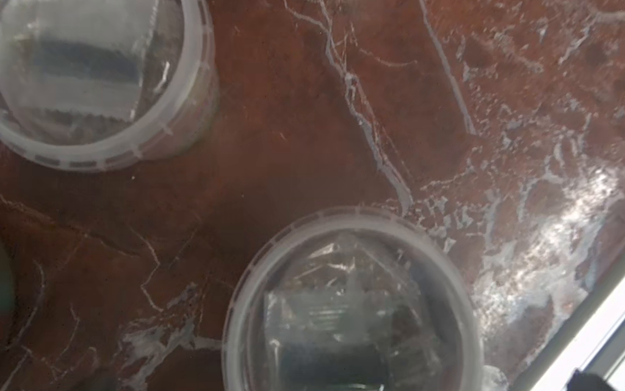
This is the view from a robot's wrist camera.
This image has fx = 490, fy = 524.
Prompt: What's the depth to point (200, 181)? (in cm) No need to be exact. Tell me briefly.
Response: I'd say 20 cm.

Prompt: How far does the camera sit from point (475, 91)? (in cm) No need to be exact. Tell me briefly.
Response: About 20 cm.

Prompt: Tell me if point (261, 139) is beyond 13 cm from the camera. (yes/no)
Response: Yes.

